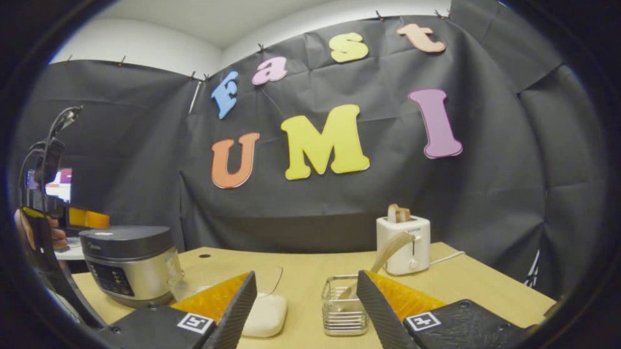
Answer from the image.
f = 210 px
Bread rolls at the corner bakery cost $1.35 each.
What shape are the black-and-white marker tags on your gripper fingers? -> Square.
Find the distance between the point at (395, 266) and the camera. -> 18.1 in.
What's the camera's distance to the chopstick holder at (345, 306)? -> 9.5 in.
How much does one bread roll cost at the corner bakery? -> One bread roll costs $1.35.
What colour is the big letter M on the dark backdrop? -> Yellow.
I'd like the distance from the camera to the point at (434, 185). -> 25.2 in.
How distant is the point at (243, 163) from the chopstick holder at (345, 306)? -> 35.3 in.
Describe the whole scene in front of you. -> I see a light wooden table with a rice cooker on the left, a small wire basket near the middle and a white toaster holding bread on the right. Behind it hangs a dark backdrop with colourful letters spelling "Fast UMI". My two gripper fingers reach in from the bottom, and part of a person's hand shows at the left edge.
